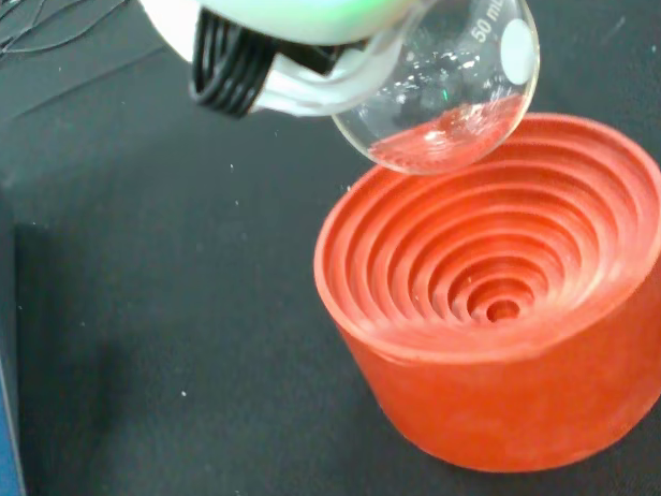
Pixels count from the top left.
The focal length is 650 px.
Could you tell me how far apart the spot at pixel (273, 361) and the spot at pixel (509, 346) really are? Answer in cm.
11.1 cm

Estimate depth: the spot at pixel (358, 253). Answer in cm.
20.0 cm

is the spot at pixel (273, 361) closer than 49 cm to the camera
yes

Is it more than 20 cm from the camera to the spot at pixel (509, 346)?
no

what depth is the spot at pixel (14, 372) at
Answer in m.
0.260 m

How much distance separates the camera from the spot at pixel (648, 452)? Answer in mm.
171 mm

